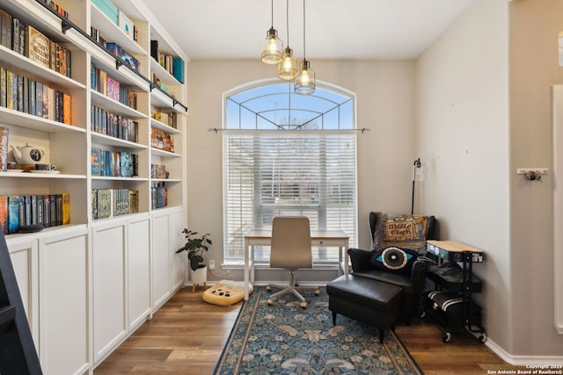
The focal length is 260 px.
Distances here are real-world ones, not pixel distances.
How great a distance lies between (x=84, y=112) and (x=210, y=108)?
184cm

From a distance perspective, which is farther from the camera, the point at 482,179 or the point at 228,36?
the point at 228,36

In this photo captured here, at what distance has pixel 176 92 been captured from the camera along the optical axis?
3.37m

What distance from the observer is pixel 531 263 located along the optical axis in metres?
1.95

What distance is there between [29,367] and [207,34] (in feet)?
10.2

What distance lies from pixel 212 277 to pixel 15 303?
3.00 metres

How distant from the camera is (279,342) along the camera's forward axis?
222cm

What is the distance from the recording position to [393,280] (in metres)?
2.49

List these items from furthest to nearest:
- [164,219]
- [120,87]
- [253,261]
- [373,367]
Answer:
[253,261] > [164,219] > [120,87] > [373,367]

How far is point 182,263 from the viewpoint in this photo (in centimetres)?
339

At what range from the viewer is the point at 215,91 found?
351cm

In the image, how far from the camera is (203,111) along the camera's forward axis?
351 cm

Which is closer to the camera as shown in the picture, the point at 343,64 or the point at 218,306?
the point at 218,306

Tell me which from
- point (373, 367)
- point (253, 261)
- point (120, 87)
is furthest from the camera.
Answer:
point (253, 261)

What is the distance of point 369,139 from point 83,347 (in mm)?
3518

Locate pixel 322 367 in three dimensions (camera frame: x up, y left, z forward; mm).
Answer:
(-1322, -300, 1921)

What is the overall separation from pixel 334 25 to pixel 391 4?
55cm

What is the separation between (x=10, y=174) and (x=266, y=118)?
2740mm

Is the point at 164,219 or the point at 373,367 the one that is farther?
the point at 164,219

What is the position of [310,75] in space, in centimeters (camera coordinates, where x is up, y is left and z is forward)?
(95, -24, 223)

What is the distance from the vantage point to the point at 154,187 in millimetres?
2971

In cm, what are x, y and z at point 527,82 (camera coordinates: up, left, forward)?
(79, -184, 196)

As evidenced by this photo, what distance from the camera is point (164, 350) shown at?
6.96ft
